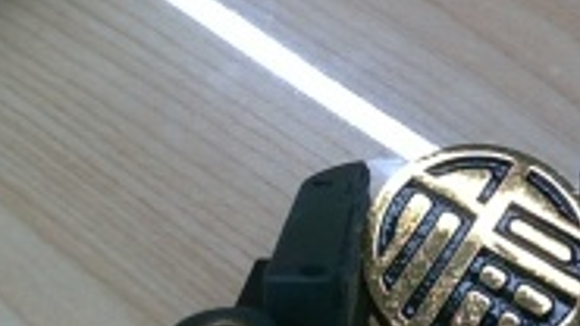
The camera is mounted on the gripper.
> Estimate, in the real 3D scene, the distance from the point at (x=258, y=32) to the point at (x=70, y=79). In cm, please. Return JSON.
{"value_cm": 4}
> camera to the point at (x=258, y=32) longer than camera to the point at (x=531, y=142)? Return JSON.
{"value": true}
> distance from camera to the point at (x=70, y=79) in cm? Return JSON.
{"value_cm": 15}
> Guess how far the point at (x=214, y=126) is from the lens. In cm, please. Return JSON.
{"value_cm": 14}
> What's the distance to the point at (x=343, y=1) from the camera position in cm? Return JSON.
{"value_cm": 15}
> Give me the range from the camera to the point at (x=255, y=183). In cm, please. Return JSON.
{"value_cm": 13}
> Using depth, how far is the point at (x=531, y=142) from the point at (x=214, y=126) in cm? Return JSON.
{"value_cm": 6}
